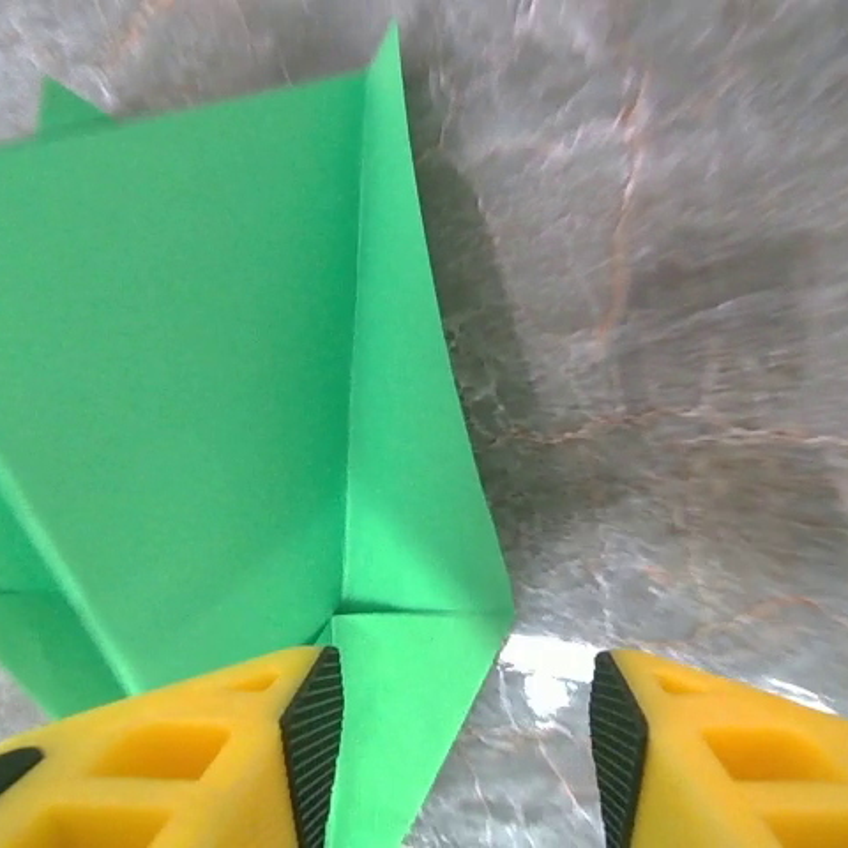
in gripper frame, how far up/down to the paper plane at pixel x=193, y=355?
up by 0.034 m
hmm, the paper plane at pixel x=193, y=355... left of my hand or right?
left
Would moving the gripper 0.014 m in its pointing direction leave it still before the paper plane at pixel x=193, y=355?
yes
